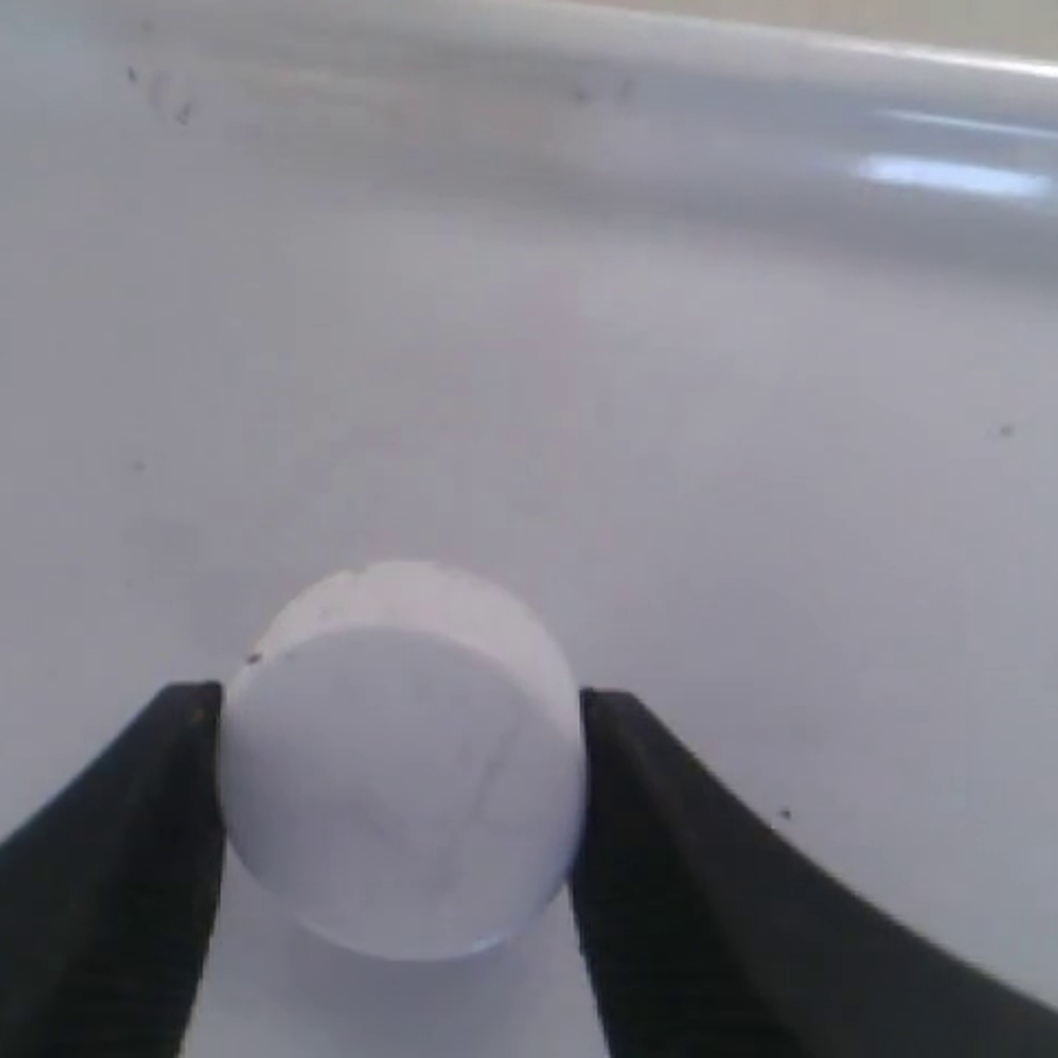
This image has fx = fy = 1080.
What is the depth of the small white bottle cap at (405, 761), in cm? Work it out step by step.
Real span ≈ 3.6 cm
Edges: (219, 761), (585, 761)
Span in pixels = 585 - 219 = 366 px
Depth = focal length * real span / span in pixels = 1080 * 3.6 / 366 = 10.6 cm
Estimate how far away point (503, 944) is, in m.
0.071
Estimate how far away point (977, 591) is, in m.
0.127
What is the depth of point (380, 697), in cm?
10.2
